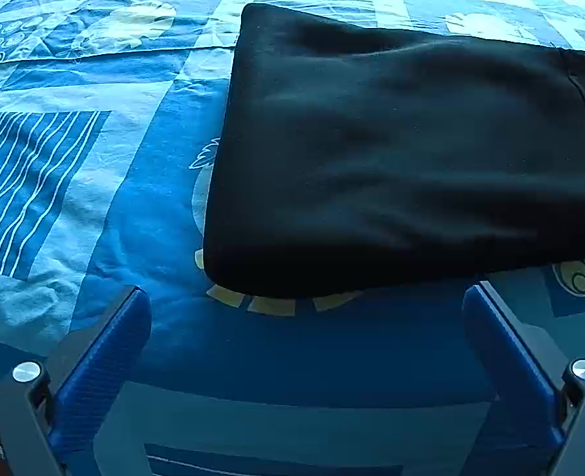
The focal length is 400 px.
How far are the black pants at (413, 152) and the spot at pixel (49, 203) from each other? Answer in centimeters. 23.7
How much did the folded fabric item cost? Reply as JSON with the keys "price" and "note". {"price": null, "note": "The price can't be told from the photo."}
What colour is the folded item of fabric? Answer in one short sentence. The folded fabric is black.
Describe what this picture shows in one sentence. A folded piece of dark fabric lies on a patterned cloth, with the two fingers of a gripper reaching in from the lower left and lower right.
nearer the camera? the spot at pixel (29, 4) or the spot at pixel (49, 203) spot at pixel (49, 203)
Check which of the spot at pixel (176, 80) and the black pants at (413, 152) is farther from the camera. spot at pixel (176, 80)
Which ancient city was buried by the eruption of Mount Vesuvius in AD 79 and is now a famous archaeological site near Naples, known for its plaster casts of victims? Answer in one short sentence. The city was Pompeii.
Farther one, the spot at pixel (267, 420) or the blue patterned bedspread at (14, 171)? blue patterned bedspread at (14, 171)
